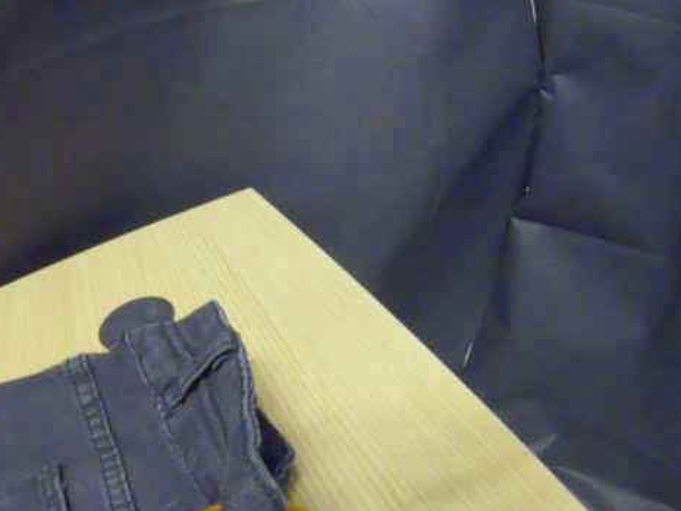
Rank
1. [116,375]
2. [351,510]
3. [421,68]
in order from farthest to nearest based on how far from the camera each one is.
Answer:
[421,68], [116,375], [351,510]

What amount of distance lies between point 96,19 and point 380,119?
11.50 inches

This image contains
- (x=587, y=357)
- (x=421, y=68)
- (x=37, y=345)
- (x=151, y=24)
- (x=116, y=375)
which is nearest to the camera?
(x=116, y=375)

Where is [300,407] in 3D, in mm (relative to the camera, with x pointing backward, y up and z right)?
(-207, -79, -17)

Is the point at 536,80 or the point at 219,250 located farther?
the point at 536,80

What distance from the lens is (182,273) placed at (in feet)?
1.08

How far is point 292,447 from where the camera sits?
0.615ft

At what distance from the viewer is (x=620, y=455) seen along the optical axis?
0.68m

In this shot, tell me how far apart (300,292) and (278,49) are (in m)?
0.28

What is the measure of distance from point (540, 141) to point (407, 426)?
1.641ft

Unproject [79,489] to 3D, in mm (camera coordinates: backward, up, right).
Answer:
(-158, -116, -111)

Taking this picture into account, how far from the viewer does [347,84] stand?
0.44 meters

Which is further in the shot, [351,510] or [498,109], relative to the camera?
[498,109]

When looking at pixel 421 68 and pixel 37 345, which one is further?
pixel 421 68

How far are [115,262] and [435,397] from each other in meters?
0.29

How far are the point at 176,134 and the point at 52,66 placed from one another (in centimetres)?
13.6

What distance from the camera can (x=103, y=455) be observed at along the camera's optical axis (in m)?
0.17

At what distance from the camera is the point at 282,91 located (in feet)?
1.40

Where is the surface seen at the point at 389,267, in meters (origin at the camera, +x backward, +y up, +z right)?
(-0.553, -0.016, 0.058)

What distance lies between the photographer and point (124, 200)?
0.41 metres

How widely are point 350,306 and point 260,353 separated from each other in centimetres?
6.1

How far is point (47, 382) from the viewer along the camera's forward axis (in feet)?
0.72

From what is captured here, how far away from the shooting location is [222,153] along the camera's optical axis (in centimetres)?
43.2
